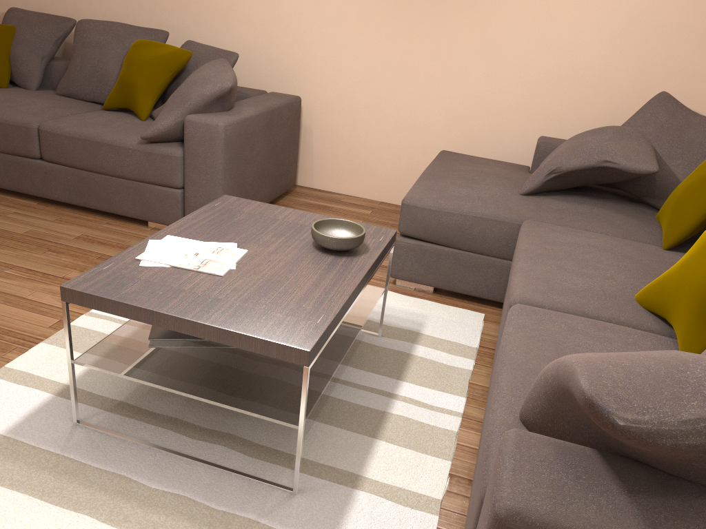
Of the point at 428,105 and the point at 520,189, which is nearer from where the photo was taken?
the point at 520,189

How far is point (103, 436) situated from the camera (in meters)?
2.14

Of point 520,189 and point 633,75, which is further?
point 633,75

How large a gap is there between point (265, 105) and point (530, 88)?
184 cm

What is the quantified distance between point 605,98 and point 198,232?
10.0 feet

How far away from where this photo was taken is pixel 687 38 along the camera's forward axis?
12.8 feet

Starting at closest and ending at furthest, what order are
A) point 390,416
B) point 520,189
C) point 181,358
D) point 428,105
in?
point 181,358
point 390,416
point 520,189
point 428,105

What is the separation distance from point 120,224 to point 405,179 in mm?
2122

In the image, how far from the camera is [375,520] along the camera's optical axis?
1936 millimetres

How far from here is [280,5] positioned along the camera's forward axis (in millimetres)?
4557

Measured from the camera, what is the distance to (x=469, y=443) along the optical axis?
7.63ft

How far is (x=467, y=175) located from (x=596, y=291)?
1472 millimetres

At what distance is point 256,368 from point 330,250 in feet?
1.88

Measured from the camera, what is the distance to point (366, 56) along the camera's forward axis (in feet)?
14.8

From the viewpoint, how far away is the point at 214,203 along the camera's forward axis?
280 centimetres

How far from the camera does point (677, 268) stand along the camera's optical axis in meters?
2.10

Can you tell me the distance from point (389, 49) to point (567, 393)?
12.2ft

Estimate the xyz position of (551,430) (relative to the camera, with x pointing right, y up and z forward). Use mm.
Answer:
(462, -386, 1424)

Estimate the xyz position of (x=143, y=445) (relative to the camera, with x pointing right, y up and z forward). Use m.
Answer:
(-0.73, -0.63, 2.11)

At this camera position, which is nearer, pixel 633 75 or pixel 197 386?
pixel 197 386

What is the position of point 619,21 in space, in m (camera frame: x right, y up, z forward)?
(1.73, 1.58, 3.96)

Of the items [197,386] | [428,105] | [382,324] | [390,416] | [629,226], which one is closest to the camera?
[197,386]

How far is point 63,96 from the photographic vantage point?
15.0ft
